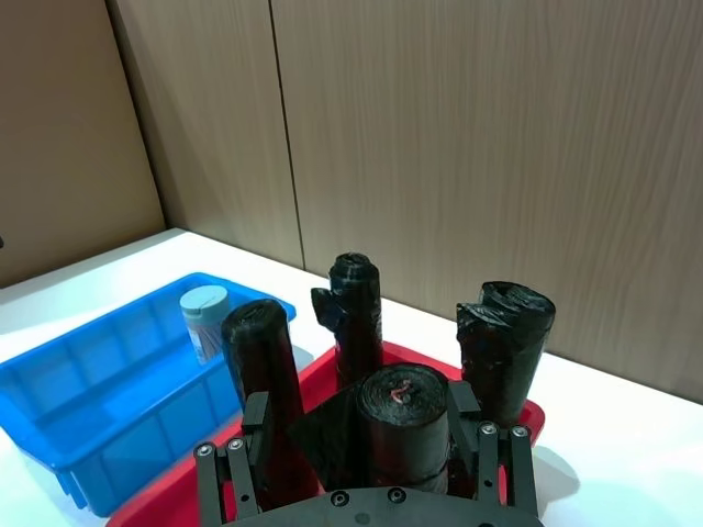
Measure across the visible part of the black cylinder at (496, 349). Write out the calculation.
Real size ≈ 5.0 cm
Endpoints: (457, 336), (536, 364)
Apparent size = √((536 - 457)² + (364 - 336)²) = 84 px
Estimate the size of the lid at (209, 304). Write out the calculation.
Real size ≈ 4.9 cm
Endpoints: (180, 304), (229, 304)
Apparent size = 229 - 180 = 49 px
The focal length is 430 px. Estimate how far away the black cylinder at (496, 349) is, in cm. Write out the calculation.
Distance from the camera = focal length · real size / apparent size = 430 · 5.0 / 84 = 25.6 cm
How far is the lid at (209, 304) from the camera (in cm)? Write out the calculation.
Distance from the camera = focal length · real size / apparent size = 430 · 4.9 / 49 = 43.0 cm
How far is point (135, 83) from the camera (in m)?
0.795
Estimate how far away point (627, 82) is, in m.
0.334
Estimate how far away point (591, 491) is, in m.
0.324
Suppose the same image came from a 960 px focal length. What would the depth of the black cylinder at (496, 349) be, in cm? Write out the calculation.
Distance from the camera = focal length · real size / apparent size = 960 · 5.0 / 84 = 57.1 cm
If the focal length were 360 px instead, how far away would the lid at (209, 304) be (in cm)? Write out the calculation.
Distance from the camera = focal length · real size / apparent size = 360 · 4.9 / 49 = 36.0 cm
